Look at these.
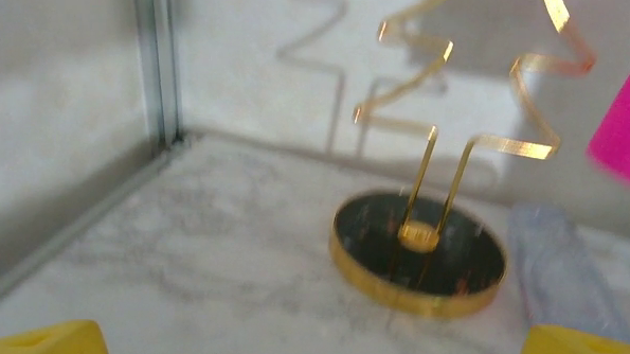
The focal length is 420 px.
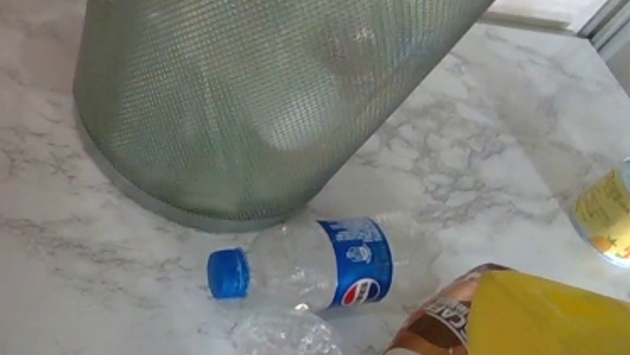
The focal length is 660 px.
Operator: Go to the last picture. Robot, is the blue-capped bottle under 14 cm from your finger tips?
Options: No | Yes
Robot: No
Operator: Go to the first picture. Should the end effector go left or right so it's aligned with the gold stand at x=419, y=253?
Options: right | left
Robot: right
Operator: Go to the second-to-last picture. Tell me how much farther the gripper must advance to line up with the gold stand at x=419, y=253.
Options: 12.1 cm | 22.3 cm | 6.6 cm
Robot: 22.3 cm
